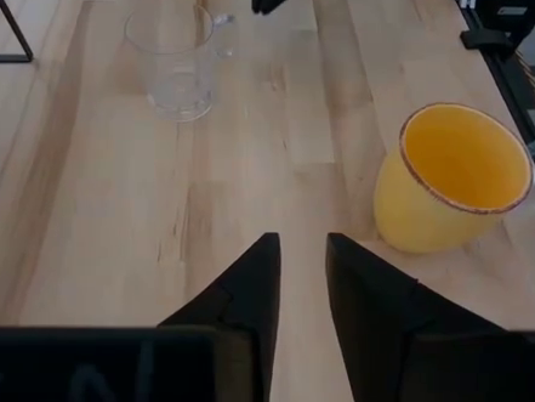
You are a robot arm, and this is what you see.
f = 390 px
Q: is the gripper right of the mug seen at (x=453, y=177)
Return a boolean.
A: false
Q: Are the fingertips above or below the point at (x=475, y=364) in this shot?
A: above
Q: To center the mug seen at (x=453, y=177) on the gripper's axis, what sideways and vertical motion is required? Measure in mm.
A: 132 mm right and 43 mm down
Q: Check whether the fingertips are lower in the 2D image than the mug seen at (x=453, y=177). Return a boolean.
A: true
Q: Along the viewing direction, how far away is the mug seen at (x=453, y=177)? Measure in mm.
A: 311 mm
